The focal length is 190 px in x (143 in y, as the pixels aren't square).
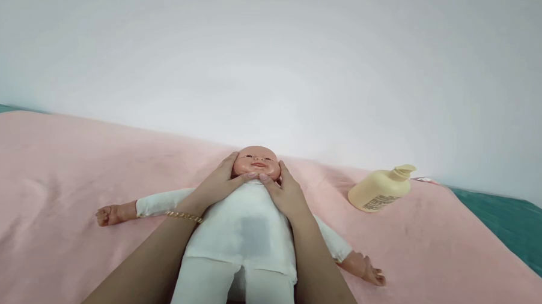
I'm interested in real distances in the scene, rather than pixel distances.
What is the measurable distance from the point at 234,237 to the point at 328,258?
13.9 cm

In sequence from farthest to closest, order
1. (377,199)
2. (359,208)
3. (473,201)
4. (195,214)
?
(473,201), (359,208), (377,199), (195,214)

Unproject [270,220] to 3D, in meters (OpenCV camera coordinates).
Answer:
(-0.004, 0.141, 0.316)

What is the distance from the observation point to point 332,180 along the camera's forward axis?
0.54 metres

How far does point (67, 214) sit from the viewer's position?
29.9 cm

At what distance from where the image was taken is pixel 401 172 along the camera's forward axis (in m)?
0.39

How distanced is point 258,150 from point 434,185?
2.012ft

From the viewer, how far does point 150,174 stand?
1.332ft

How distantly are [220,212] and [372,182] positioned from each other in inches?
12.18

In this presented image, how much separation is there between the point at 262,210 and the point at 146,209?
191mm

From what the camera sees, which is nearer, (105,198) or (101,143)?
(105,198)

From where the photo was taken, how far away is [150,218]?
330 millimetres

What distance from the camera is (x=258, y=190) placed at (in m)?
0.36

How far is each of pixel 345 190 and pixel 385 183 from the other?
128mm

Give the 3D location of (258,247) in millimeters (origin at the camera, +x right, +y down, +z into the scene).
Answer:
(-19, 173, 280)

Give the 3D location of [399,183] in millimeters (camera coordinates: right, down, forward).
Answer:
(245, 78, 402)

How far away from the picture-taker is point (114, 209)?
11.79 inches

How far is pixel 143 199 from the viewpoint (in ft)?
1.03

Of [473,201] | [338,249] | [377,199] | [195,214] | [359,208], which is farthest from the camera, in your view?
[473,201]

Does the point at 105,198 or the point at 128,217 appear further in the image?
the point at 105,198

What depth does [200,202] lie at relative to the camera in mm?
298

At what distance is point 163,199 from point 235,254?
16.4cm
